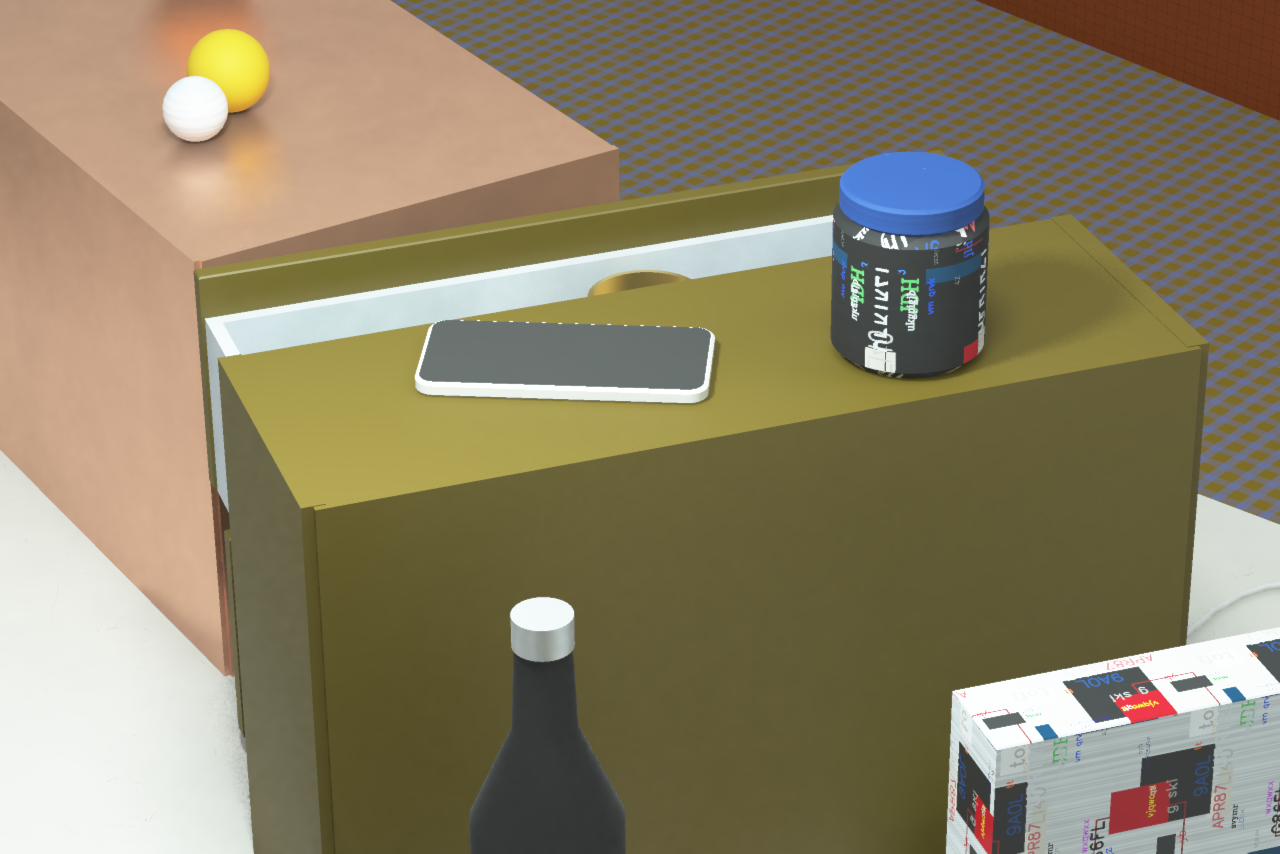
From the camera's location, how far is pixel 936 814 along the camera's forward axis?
78.35 inches

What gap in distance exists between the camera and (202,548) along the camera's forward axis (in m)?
2.19

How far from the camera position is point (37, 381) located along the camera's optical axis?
2.37 m

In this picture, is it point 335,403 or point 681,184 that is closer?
point 335,403

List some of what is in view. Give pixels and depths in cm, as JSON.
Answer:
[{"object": "jar", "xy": [909, 265], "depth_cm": 184.1}, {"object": "phone", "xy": [566, 362], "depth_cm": 188.0}]

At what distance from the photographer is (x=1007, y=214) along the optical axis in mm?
4946

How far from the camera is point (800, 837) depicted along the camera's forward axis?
77.35 inches

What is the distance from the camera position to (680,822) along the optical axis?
1.93 m

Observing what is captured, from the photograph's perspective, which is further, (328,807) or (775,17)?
(775,17)

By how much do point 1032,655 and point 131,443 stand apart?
0.61 m

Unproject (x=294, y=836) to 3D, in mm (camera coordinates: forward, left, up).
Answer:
(1930, 183, -217)

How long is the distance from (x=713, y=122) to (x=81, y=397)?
2.98 metres

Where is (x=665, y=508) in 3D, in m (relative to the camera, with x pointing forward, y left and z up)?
(1.835, -0.013, -0.041)

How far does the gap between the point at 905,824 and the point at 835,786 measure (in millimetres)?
55

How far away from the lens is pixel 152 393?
2.19m

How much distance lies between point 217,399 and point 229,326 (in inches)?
1.66

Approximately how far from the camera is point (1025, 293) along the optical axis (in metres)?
1.96

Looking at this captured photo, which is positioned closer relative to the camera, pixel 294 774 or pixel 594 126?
pixel 294 774
